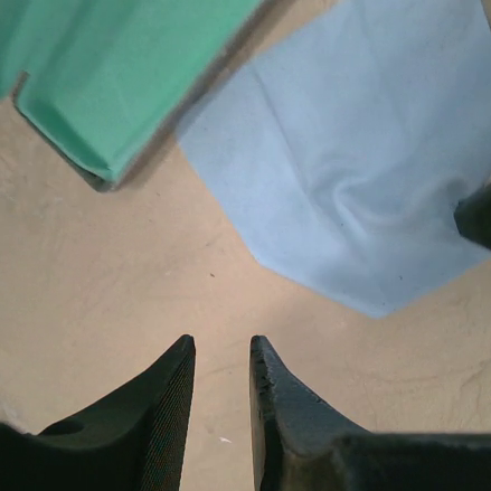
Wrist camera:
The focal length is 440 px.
[INFO] forward gap from the fingertips along the tool axis to the light-blue cloth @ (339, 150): 0.093 m
[INFO] the light-blue cloth sideways correction: 0.051 m to the right
